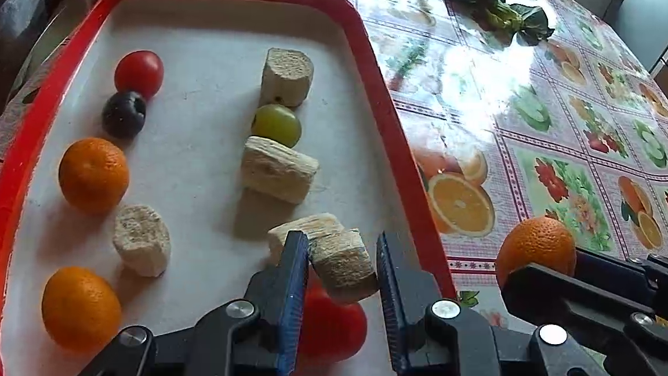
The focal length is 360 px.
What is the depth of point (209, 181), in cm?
17.9
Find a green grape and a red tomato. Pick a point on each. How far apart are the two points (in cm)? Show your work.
Green grape: at (276, 123), depth ≈ 18.9 cm
Red tomato: at (138, 73), depth ≈ 18.2 cm
Difference in the image plane ≈ 9.0 cm
Depth difference = 18.9 - 18.2 = 0.7 cm
Distance = √(difference in the image plane² + depth difference²) = √(9.0² + 0.7²) = 9.0 cm
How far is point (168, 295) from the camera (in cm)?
13.5
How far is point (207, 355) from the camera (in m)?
0.063
